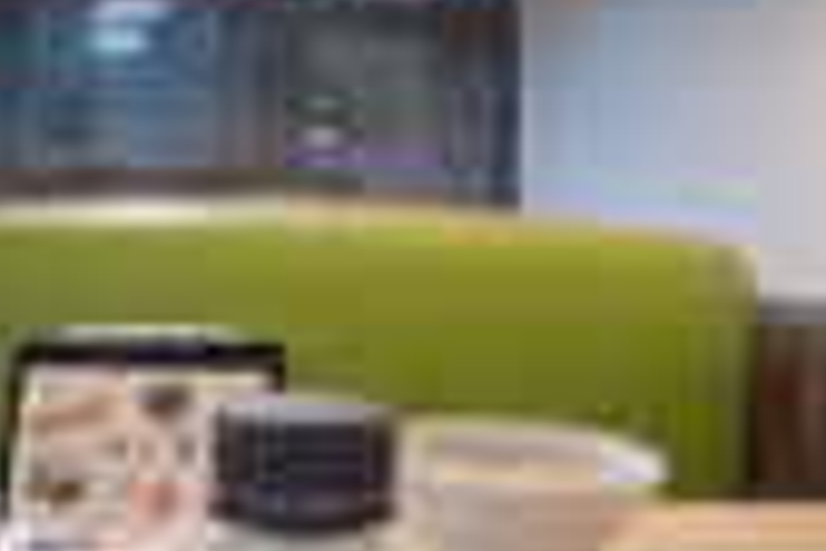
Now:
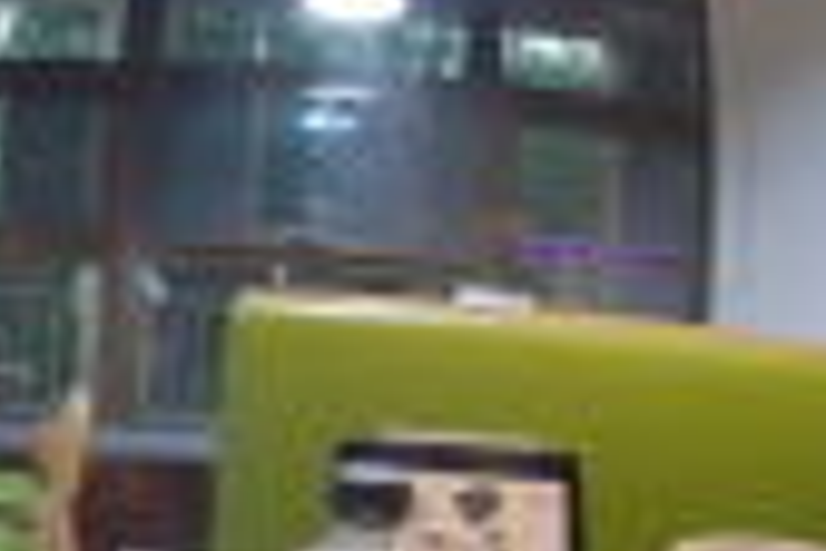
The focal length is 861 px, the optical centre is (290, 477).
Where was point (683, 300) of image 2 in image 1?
[485, 198]
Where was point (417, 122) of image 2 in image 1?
[203, 36]
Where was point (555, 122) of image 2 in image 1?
[357, 30]
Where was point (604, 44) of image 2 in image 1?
out of view
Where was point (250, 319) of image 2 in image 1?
out of view
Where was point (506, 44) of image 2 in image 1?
out of view
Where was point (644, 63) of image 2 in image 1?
out of view
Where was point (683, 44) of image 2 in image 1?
out of view
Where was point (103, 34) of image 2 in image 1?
out of view
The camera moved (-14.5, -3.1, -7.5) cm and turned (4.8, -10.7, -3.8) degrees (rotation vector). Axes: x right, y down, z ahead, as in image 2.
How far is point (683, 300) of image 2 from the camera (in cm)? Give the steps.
In image 1: (485, 198)
Lens distortion: too large to triangulate
Depth by eye ≈ 299.5 cm
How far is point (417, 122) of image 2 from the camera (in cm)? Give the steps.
In image 1: (203, 36)
Lens distortion: too large to triangulate
Depth by eye ≈ 292.0 cm
